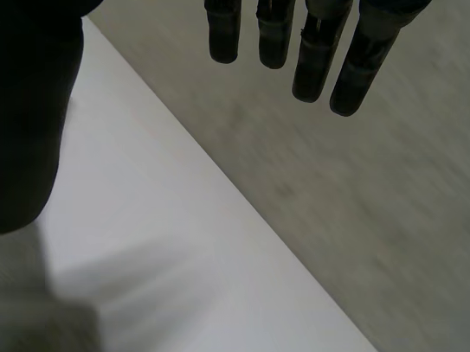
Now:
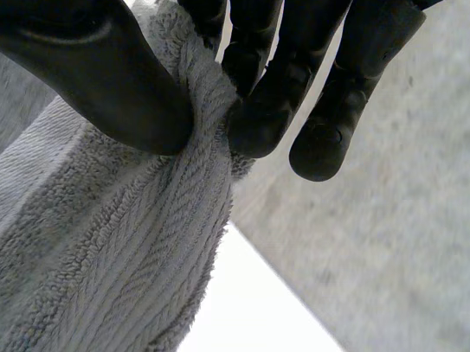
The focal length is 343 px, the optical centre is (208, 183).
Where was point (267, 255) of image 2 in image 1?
[230, 172]
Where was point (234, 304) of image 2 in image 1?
[197, 210]
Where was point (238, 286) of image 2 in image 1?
[201, 196]
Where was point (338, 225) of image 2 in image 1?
[300, 140]
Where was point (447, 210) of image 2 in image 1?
[403, 125]
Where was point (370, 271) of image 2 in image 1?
[327, 184]
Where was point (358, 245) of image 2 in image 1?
[319, 160]
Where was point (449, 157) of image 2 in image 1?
[412, 73]
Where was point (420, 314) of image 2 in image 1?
[368, 222]
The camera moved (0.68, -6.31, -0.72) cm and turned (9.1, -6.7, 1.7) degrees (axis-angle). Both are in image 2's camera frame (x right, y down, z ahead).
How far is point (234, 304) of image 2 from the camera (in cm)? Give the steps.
Match in image 1: (197, 210)
Lens distortion: small
Without the rotation = (197, 210) rotated by (-9.1, 6.7, -1.7) degrees = (239, 266)
Disparity in y = 266 - 304 = -38 px
Pixels from centre = 266 - 183 = 83 px
Depth = (focal length × move down - pixels from centre × move ahead) / disparity = (343 × (-6.31) - 83 × (-0.72)) / (-38) = (-2164.33 - (-59.76)) / (-38) = -2104.57 / (-38) = 55.4 cm
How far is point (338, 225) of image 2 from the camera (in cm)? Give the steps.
Match in image 1: (300, 140)
Lens distortion: small
Without the rotation = (300, 140) rotated by (-9.1, 6.7, -1.7) degrees = (343, 191)
Disparity in y = 191 - 225 = -34 px
Pixels from centre = 191 - 183 = 8 px
Depth = (focal length × move down - pixels from centre × move ahead) / disparity = (343 × (-6.31) - 8 × (-0.72)) / (-34) = (-2164.33 - (-5.76)) / (-34) = -2158.57 / (-34) = 63.5 cm
